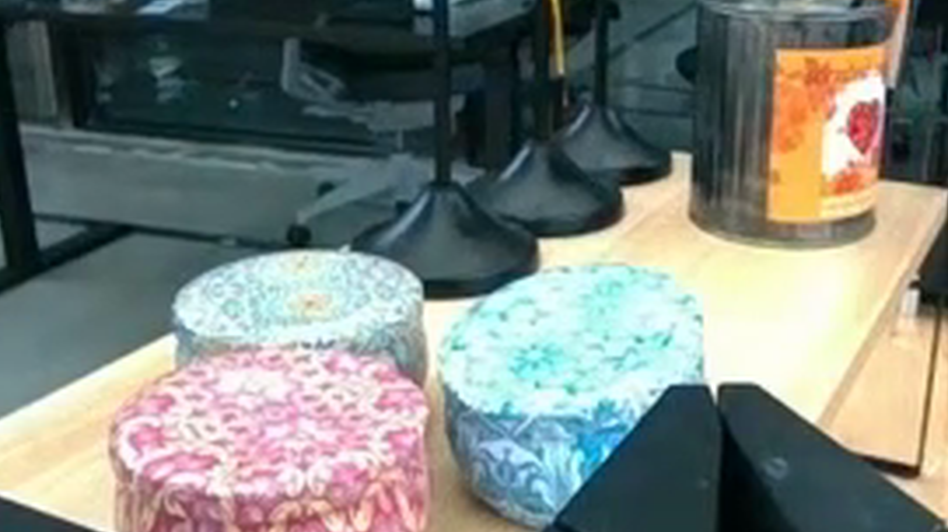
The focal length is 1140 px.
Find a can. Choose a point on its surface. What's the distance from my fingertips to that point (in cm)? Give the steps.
Where the fingertips would meet: at (706, 434), depth ≈ 11.0 cm
Can: at (788, 96), depth ≈ 42.0 cm
Forward = object depth - fingertip depth = 42.0 - 11.0 = 31.0 cm
Right of the fingertips ≈ 5.9 cm
Down from the fingertips ≈ -7.1 cm
Straight-line distance = √(forward² + right² + down²) = √(31.0² + 5.9² + (-7.1)²) = 32.3 cm
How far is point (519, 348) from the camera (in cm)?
25.8
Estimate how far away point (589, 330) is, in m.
0.260
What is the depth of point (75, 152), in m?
3.830
